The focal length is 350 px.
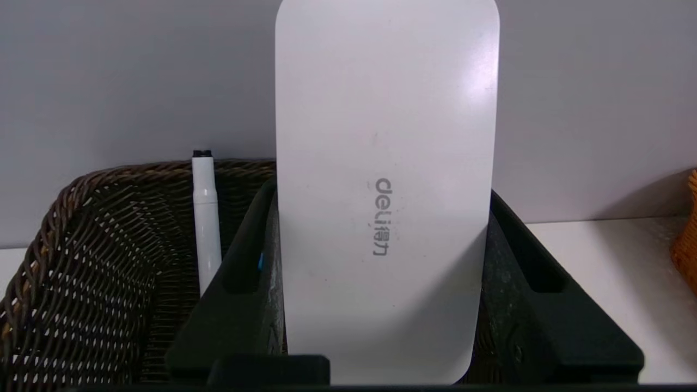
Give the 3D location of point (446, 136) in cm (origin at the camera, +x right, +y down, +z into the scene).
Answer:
(3.8, -2.4, 13.5)

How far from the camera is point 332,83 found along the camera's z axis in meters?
0.133

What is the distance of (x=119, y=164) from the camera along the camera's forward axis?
259mm

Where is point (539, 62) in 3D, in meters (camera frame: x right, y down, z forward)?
(0.121, -0.086, 0.220)

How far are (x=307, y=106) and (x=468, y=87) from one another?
0.061 m

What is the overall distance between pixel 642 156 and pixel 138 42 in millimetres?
391

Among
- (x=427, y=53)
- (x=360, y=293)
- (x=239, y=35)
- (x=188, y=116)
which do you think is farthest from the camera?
(x=188, y=116)

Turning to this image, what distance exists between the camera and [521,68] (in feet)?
0.730

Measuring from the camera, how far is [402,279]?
0.483ft

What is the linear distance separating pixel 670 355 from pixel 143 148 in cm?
45.4

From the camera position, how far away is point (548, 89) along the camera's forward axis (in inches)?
9.32

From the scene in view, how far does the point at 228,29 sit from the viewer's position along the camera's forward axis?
0.188m

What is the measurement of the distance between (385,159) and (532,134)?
187mm

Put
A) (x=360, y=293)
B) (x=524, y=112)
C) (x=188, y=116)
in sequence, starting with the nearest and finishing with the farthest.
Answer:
(x=360, y=293)
(x=188, y=116)
(x=524, y=112)

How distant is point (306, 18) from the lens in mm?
129

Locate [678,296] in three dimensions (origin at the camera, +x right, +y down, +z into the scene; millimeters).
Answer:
(313, 93, 329)

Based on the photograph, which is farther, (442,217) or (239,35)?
(239,35)

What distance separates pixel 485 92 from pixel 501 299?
0.251 feet

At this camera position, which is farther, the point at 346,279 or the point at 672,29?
the point at 672,29

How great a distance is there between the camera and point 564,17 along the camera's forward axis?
199mm

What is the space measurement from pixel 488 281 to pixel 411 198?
0.045m

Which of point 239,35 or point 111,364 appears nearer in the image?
point 239,35

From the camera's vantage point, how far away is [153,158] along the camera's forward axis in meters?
0.256
